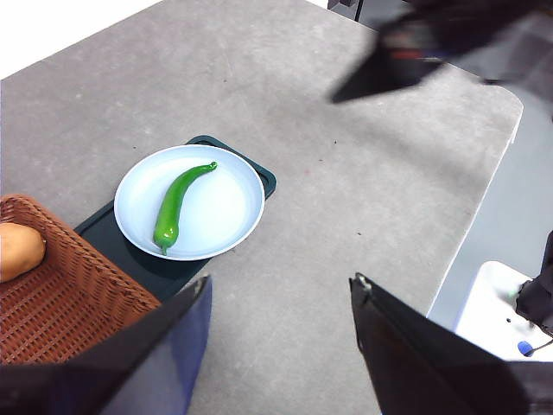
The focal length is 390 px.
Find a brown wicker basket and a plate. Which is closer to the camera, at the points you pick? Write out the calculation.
Brown wicker basket: at (72, 302), depth ≈ 45.3 cm
Plate: at (223, 202), depth ≈ 57.0 cm
Comparison: 45.3 < 57.0
Closer: brown wicker basket
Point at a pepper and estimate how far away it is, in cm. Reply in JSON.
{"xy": [166, 233], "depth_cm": 49.4}
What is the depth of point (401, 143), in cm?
69.4
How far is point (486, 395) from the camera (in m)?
0.062
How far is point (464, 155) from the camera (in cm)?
69.4
